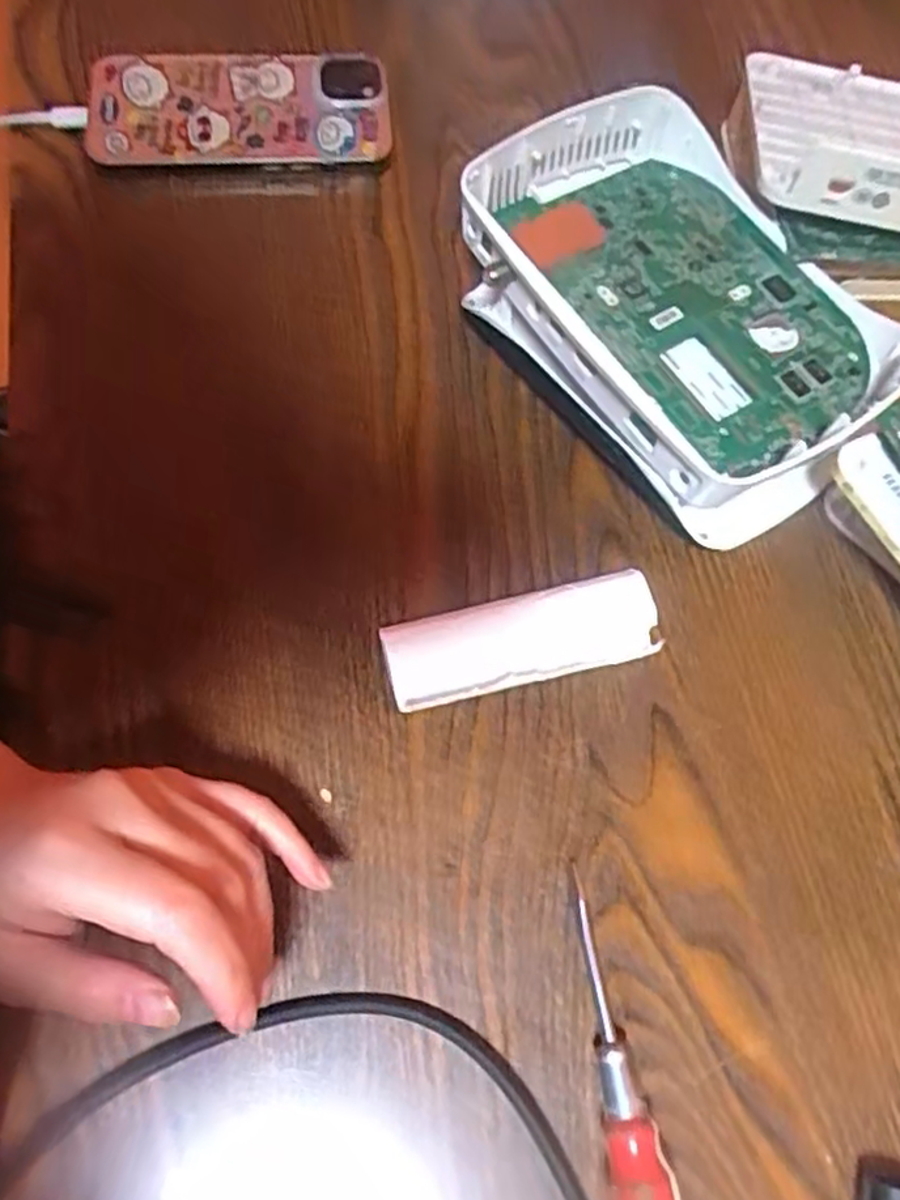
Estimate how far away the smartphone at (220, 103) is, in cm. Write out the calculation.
Edges: (88, 111), (390, 111)
Real size across the view ~ 15.3 cm
Size in the image = 390 - 88 = 302 px
Focal length ~ 830 px
Depth = focal length * real size / size in the image = 830 * 15.3 / 302 = 42.0 cm
